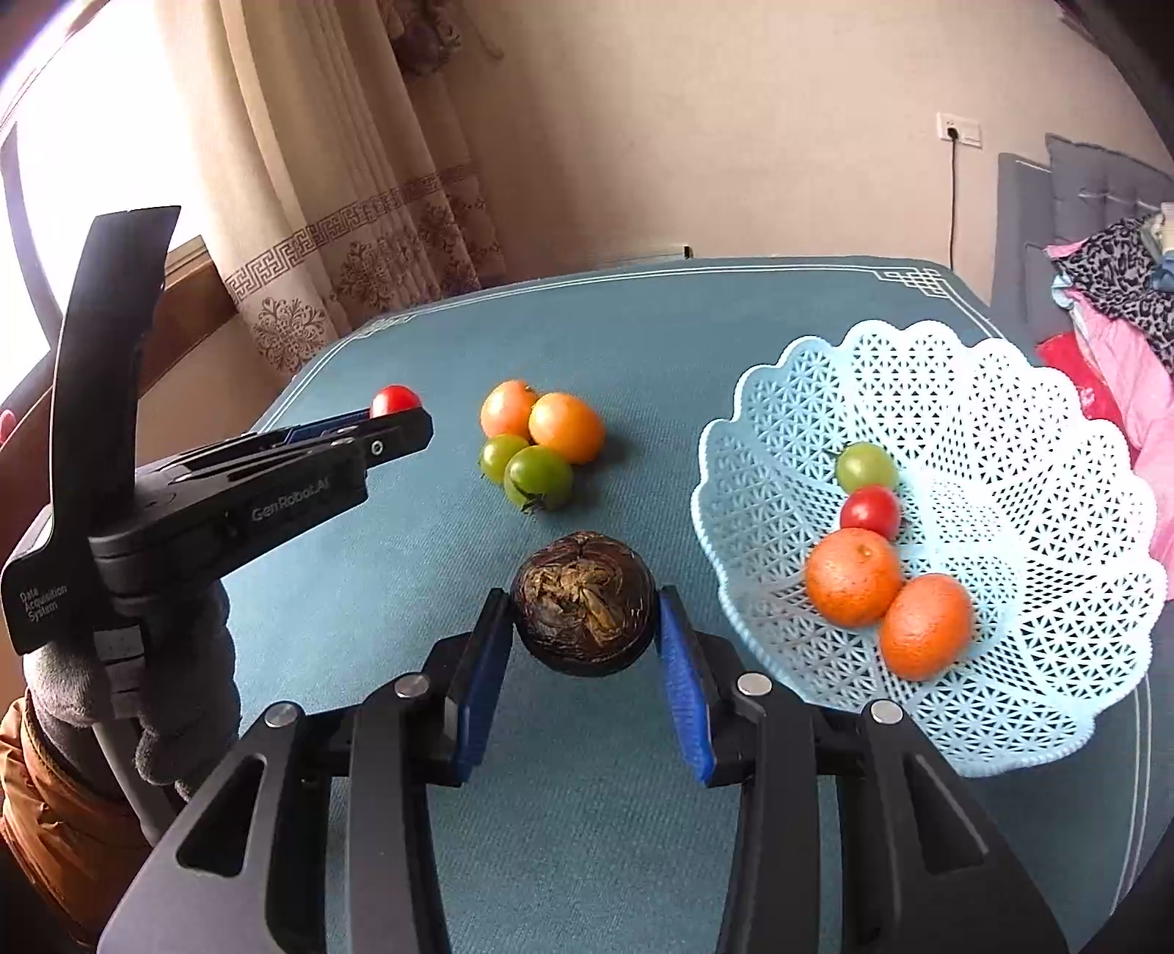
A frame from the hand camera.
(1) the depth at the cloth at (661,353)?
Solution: Estimated at 32.2 cm.
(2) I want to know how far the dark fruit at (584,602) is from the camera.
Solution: That's 10.5 cm.
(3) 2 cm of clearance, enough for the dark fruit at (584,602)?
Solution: nope
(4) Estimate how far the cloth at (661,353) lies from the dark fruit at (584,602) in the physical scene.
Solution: Roughly 25.8 cm.
